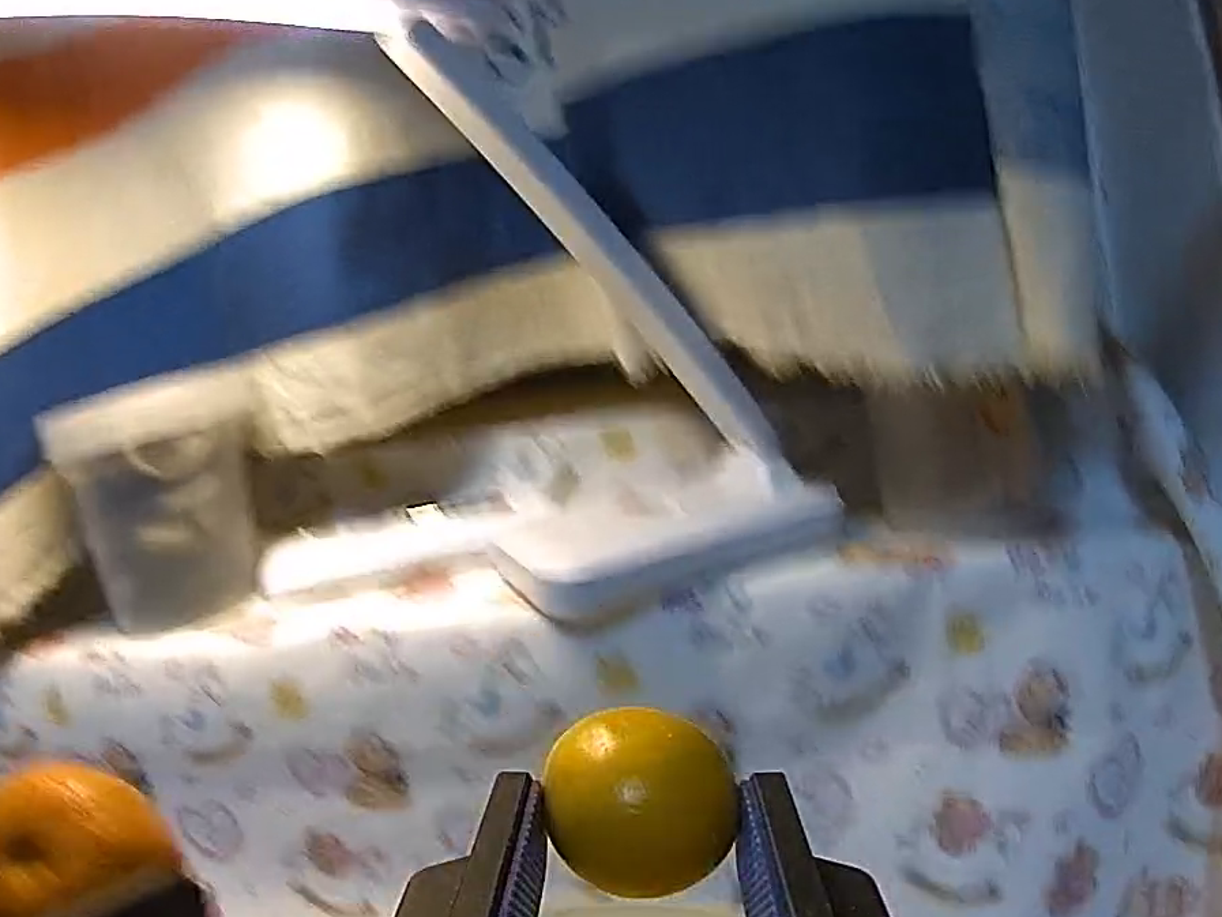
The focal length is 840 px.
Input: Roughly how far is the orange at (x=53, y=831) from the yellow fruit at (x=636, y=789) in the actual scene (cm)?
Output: About 10.4 cm, straight-line.
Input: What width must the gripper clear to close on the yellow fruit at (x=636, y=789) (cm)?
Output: Around 2.8 cm, I'd say.
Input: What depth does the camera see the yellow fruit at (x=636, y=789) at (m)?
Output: Roughly 0.114 m from the viewpoint.
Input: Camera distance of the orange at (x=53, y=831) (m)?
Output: 0.116 m from the camera.
